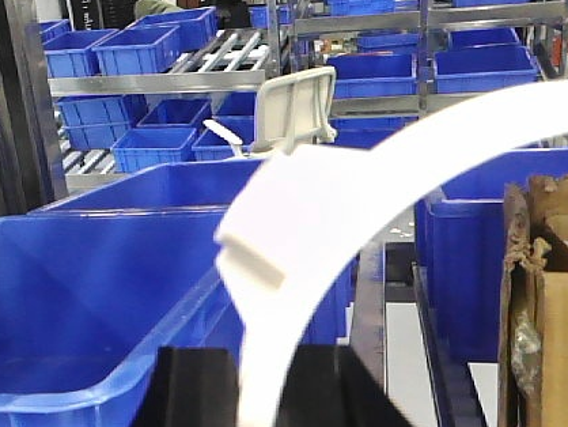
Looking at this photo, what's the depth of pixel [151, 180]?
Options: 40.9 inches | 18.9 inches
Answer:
40.9 inches
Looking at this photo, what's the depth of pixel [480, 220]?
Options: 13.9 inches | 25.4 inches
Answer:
25.4 inches
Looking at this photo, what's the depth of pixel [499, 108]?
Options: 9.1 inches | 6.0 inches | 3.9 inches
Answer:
3.9 inches
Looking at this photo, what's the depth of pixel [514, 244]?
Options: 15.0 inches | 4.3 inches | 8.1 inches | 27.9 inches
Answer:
15.0 inches
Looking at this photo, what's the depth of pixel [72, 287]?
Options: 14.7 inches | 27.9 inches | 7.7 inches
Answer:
27.9 inches
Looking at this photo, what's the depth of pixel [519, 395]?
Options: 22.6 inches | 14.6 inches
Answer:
14.6 inches
